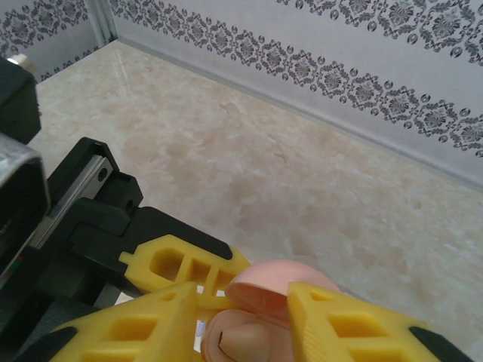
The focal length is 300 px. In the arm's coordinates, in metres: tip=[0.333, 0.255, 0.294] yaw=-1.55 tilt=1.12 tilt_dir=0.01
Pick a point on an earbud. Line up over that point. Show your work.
Earbud: pixel (245, 342)
Where the gripper would land: (243, 301)
Error right in the picture ≈ 0.002 m
Error up in the picture ≈ -0.012 m
Picture right, in the arm's axes = (cos(yaw), sin(yaw)) = (cos(-1.55), sin(-1.55)) = (0.021, -1.000)
Picture up, in the arm's axes = (-sin(yaw), cos(yaw)) = (1.000, 0.021)
Move = error right · picture right + error up · picture up = 0.002 · (0.021, -1.000) + (-0.012) · (1.000, 0.021) = (-0.012, -0.002) m
Target = tip + move = (0.333, 0.255) + (-0.012, -0.002) = (0.321, 0.253) m
Distance to move = √((-0.012)² + (-0.002)²) = 0.012 m
Lined up already (within 0.02 m)? 0.012 < 0.02, so yes
